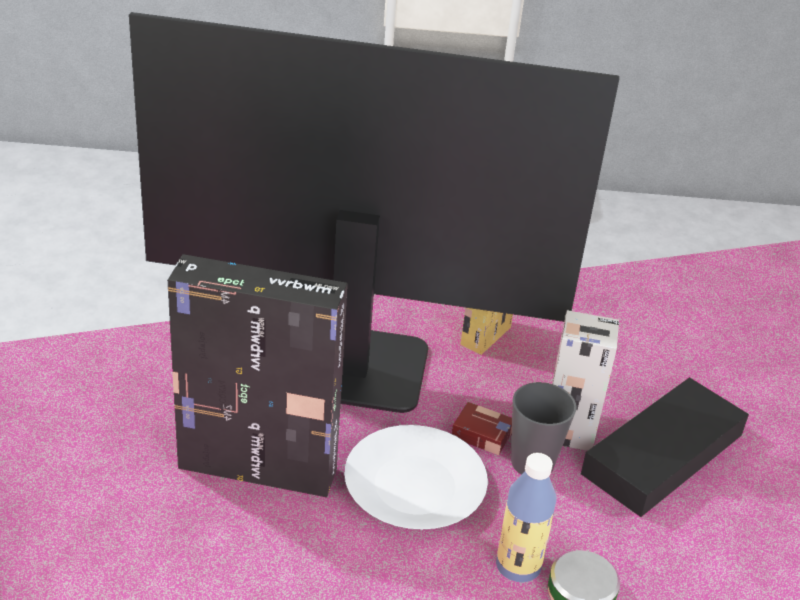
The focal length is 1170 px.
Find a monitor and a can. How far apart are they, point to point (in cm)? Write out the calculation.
Monitor: at (369, 175), depth ≈ 155.2 cm
Can: at (583, 577), depth ≈ 142.8 cm
Gap in the image plane ≈ 56.7 cm
Depth gap = 155.2 - 142.8 = 12.4 cm
Straight-line distance = √(gap in the image plane² + depth gap²) = √(56.7² + 12.4²) = 58.0 cm
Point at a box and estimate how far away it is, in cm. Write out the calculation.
Location: (585, 371)
Edge pixels: (554, 375), (607, 386)
Size in pixels = √((607 - 554)² + (386 - 375)²) = 54 px
Physical size ≈ 7.2 cm
Distance from the camera = focal length · physical size / size in pixels = 1170 · 7.2 / 54 = 156.0 cm
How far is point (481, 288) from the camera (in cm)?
163.6
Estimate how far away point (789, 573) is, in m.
1.50
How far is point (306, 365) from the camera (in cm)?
141.7
